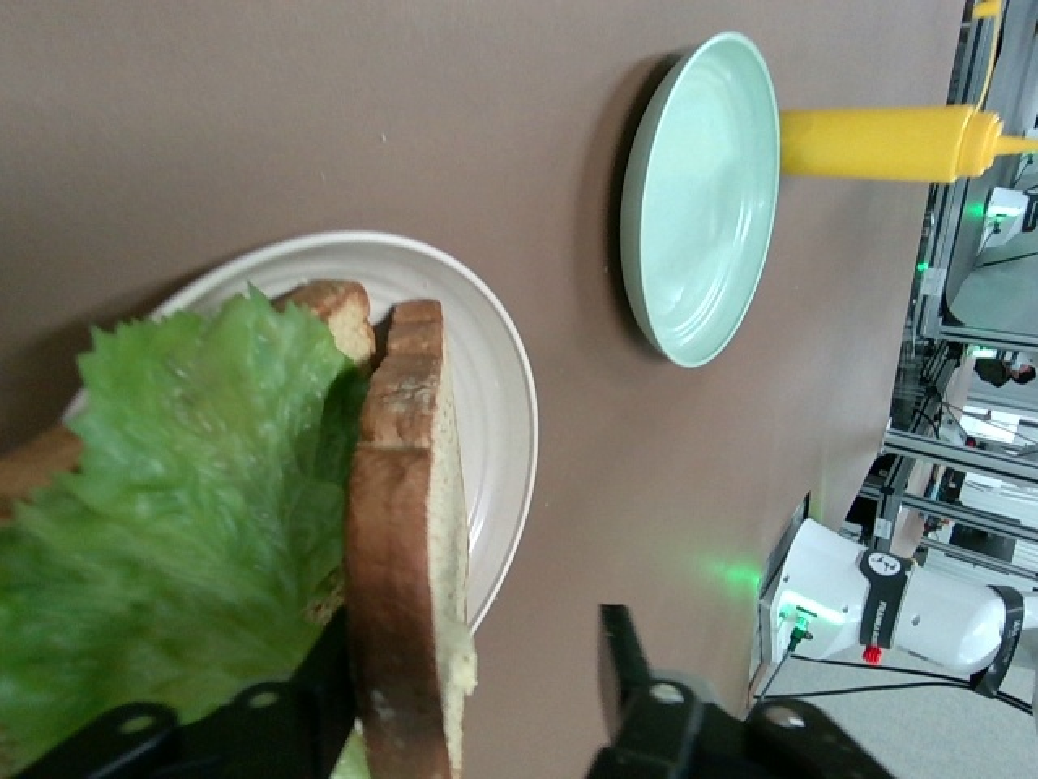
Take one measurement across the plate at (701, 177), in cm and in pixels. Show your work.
Actual size: about 19.3 cm
Opposite edges: (678, 363), (719, 35)
Size in the image = sqrt((719 - 678)^2 + (363 - 35)^2) = 331 px
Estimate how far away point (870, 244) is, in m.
0.910
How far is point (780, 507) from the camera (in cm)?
82.5
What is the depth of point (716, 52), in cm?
36.0
